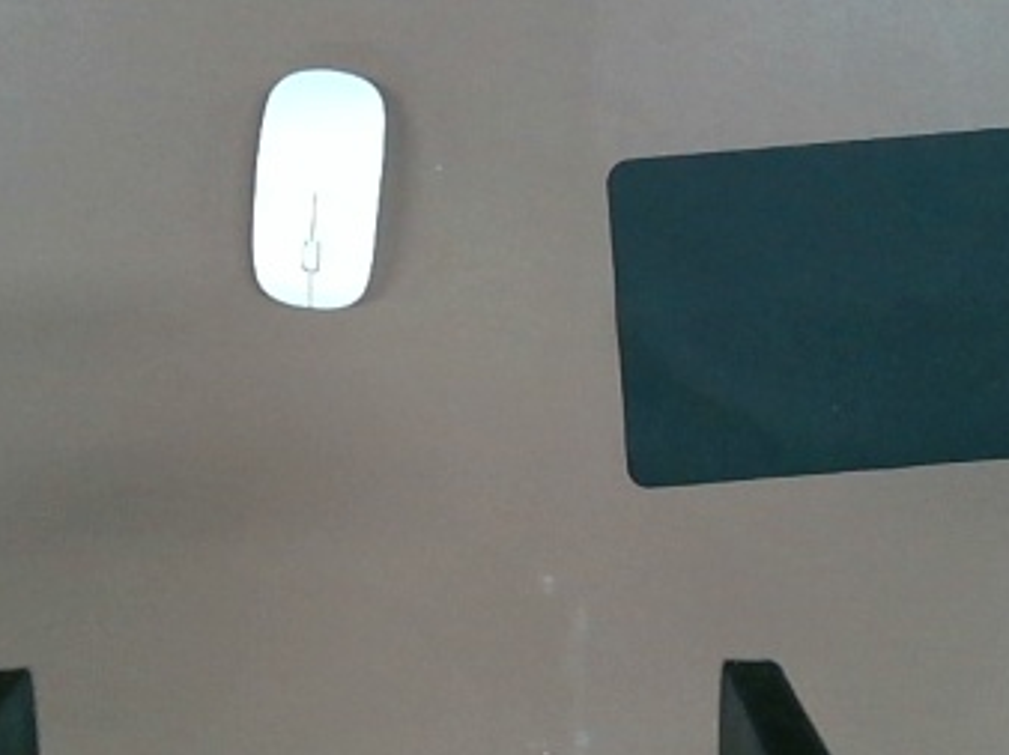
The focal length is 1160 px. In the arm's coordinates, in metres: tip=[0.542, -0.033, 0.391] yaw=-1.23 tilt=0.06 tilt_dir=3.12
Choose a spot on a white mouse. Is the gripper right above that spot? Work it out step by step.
White mouse: at (323, 117)
Spot straight below the gripper: (452, 263)
Gap right in the image ≈ -0.059 m
Gap up in the image ≈ 0.071 m
Image right, in the arm's axes = (cos(yaw), sin(yaw)) = (cos(-1.23), sin(-1.23)) = (0.334, -0.942)
Image up, in the arm's axes = (-sin(yaw), cos(yaw)) = (0.942, 0.334)
Move = gap right · image right + gap up · image up = -0.059 · (0.334, -0.942) + 0.071 · (0.942, 0.334) = (0.047, 0.079) m
Target = tip + move = (0.542, -0.033) + (0.047, 0.079) = (0.589, 0.046) m
Distance to move = √(0.047² + 0.079²) = 0.092 m
Lined up (within 0.02 m)? 0.092 ≥ 0.02, so no
